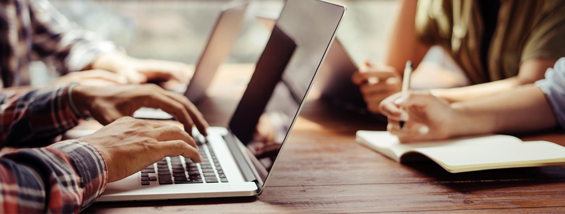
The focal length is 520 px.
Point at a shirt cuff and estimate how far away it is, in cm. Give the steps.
Position in the image: (86, 168)
Opposite edges: (73, 140), (99, 196)
Size in pixels = sqrt((99 - 73)**2 + (196 - 140)**2) = 62 px
Real size ~ 8.5 cm
Depth = focal length * real size / size in pixels = 520 * 8.5 / 62 = 71.3 cm
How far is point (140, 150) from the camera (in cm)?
77.2
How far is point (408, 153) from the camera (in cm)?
92.7
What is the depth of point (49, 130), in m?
0.962
